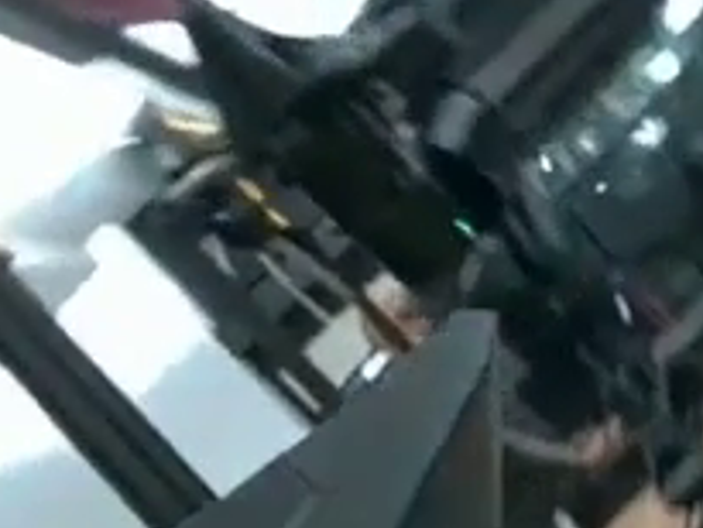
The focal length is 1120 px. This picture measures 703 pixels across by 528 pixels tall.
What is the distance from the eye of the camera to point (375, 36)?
0.56 metres

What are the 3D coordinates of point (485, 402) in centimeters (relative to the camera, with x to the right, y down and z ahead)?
(1.1, 1.1, 8.8)

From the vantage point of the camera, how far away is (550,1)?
15.628 feet

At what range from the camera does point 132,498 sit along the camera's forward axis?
767 mm

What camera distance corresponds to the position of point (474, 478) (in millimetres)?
86

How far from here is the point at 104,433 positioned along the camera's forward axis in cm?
76.7

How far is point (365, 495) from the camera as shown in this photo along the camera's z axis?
0.229 ft

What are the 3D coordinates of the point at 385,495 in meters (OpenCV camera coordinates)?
(0.002, 0.014, 0.070)

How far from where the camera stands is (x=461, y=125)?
63.1 cm

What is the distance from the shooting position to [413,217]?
597 millimetres

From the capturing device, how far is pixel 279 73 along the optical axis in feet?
1.82

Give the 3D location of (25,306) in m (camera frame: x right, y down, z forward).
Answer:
(-0.207, 0.026, 0.793)
